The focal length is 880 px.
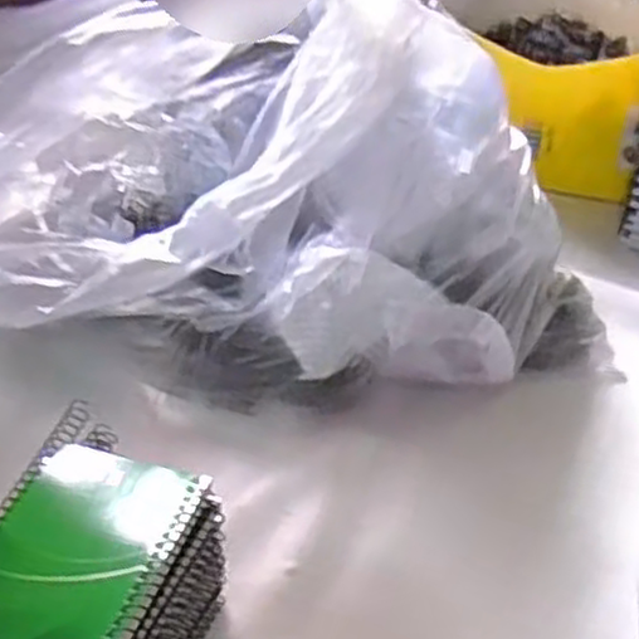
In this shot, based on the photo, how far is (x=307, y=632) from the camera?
462 millimetres

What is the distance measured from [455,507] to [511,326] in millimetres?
147

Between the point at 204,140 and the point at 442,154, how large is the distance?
0.616 ft

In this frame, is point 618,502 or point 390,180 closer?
point 618,502

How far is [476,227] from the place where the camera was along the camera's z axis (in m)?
0.639

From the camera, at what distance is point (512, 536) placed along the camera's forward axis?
52.0 cm

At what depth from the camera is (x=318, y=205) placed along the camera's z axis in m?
0.590

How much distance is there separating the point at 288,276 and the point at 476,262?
0.432 ft

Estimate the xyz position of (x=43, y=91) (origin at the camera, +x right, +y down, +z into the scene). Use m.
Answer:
(-0.183, -0.149, 0.627)

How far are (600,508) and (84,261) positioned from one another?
0.359 m

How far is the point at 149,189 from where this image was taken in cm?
69.9

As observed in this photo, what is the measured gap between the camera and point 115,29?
2.057 ft

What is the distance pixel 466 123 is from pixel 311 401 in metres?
0.228

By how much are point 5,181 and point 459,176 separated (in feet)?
1.008

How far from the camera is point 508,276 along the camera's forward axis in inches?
24.39

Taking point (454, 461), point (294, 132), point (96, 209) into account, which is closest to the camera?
point (294, 132)

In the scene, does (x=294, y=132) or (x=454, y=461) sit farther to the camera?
(x=454, y=461)

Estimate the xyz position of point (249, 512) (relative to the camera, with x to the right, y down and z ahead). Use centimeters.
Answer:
(-4.3, 12.0, 53.7)

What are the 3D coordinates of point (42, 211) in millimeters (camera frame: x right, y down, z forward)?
(-187, -70, 624)

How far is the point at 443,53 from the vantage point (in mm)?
616

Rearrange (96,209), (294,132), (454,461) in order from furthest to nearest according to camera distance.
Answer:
(96,209) > (454,461) > (294,132)

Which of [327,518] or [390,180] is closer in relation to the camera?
[327,518]

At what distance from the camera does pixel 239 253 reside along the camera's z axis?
54.6 centimetres
